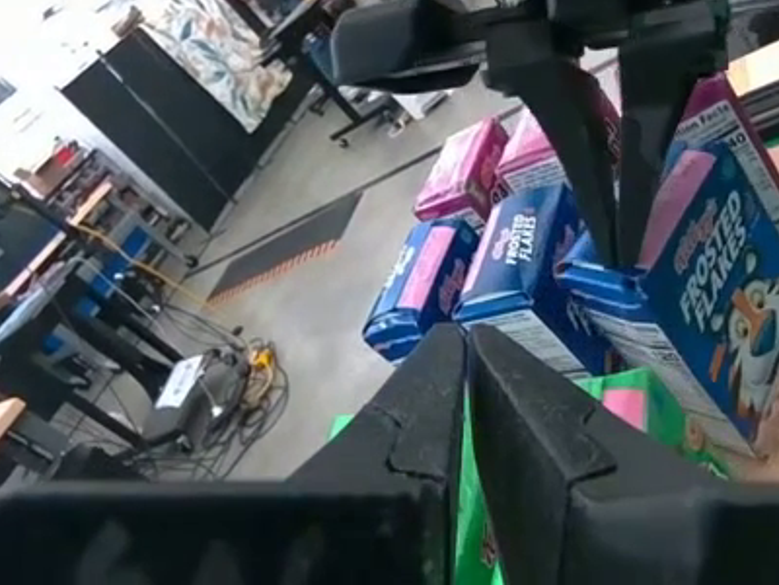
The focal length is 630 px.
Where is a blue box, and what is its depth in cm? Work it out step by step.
Location: (415, 301)
Opposite edges: (388, 359), (456, 221)
Size in pixels = √((456 - 388)² + (359 - 221)²) = 154 px
Actual size ≈ 7.8 cm
Depth = focal length · actual size / size in pixels = 630 · 7.8 / 154 = 31.9 cm
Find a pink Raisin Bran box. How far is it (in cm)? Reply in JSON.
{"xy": [454, 195], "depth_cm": 35.7}
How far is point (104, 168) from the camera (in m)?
4.995
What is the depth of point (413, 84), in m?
0.265
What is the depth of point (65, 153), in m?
4.815
